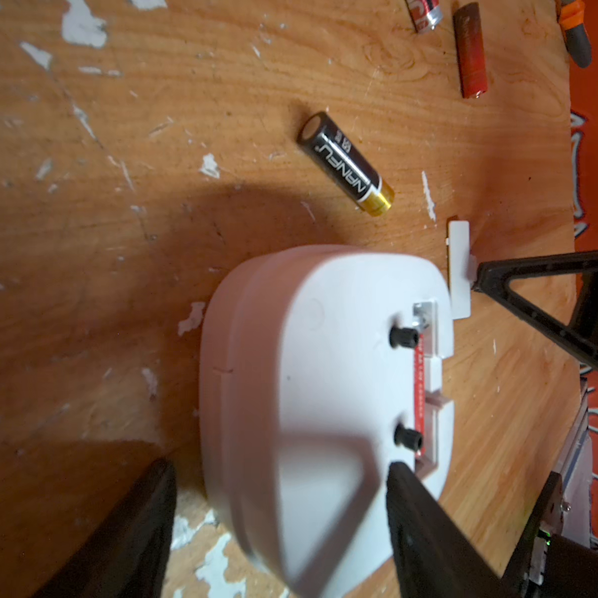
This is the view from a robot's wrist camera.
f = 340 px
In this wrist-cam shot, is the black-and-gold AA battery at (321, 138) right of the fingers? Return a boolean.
True

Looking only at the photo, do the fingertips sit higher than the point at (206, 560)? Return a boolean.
True.

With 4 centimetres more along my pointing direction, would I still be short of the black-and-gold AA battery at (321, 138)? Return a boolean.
True

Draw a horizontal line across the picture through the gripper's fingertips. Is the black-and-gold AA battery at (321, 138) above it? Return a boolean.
True.

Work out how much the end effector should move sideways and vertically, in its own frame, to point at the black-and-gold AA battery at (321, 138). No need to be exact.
Right 1 centimetre, then up 8 centimetres.

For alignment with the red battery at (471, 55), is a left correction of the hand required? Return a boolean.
False

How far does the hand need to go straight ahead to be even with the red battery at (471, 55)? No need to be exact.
18 centimetres.

